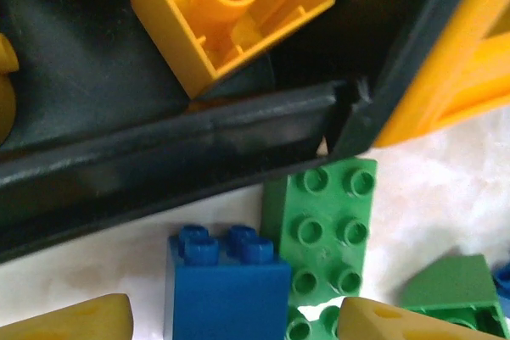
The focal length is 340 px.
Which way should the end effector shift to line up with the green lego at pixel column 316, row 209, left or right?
Right.
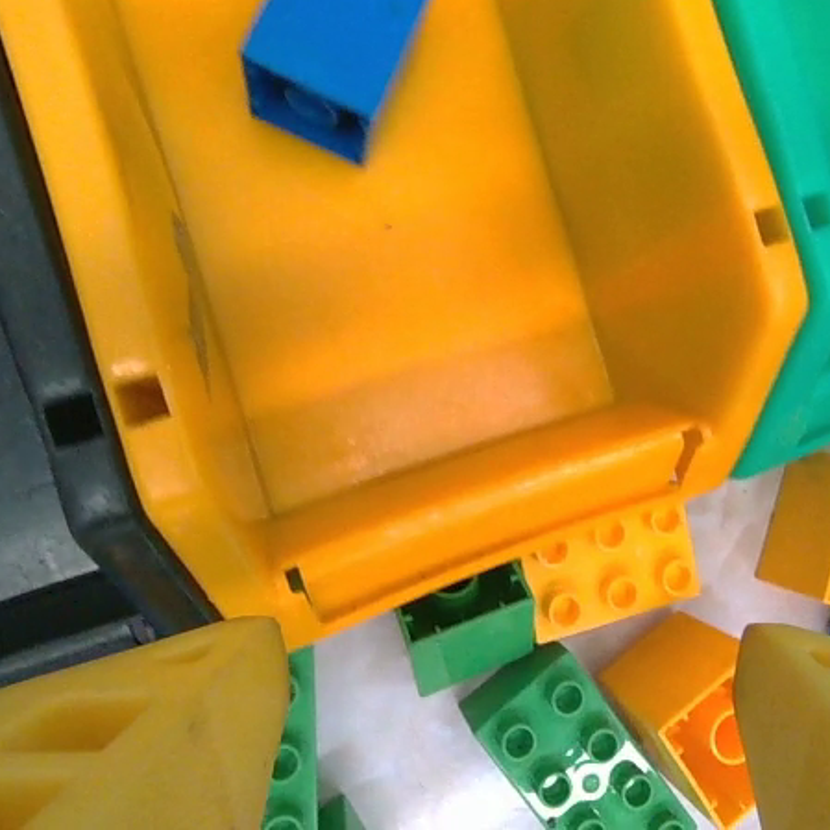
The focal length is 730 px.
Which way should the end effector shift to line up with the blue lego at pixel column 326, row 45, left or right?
Left.
